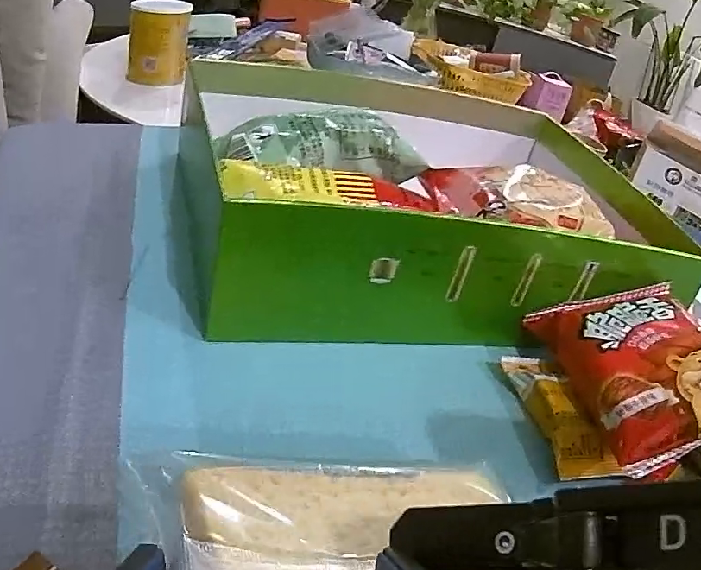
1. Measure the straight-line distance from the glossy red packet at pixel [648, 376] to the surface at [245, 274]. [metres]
0.180m
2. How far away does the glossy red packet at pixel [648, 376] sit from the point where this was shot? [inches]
10.4in
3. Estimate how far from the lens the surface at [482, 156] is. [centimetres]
50.2cm
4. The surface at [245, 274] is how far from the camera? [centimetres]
26.5cm
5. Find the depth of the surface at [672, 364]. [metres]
0.266m
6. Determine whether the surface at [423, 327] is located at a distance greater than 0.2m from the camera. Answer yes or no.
Yes
